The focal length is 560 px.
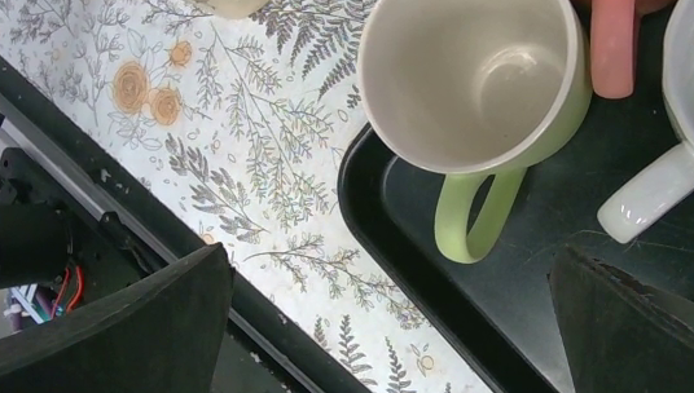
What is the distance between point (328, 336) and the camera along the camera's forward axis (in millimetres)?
347

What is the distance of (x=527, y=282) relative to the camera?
282 mm

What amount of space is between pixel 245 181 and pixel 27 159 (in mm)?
235

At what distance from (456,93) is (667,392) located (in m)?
0.201

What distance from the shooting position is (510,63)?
0.276 metres

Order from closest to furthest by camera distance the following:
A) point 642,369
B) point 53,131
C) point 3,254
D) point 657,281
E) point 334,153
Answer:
point 642,369, point 657,281, point 334,153, point 3,254, point 53,131

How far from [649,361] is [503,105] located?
0.206m

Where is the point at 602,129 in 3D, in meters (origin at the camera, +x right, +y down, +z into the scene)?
(0.124, -0.032, 0.261)

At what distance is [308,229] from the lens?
35.2 centimetres

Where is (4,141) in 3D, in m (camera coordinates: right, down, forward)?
(-0.303, -0.049, 0.520)

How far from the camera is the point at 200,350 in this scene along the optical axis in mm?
129

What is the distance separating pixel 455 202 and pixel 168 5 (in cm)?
29.7

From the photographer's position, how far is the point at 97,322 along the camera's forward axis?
0.309 feet

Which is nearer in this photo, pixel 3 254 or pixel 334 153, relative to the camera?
pixel 334 153

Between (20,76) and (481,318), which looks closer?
(481,318)

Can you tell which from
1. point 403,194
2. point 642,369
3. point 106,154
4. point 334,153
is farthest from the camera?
point 106,154

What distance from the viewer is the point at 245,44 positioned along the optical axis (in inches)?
14.76

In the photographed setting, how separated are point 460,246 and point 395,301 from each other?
11.6cm

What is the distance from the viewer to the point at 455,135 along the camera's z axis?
0.247 meters

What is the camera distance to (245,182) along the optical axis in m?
0.378

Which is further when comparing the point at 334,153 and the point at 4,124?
the point at 4,124

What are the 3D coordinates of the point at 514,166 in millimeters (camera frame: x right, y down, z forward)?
(61, -11, 198)

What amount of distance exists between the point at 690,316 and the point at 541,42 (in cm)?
20.0
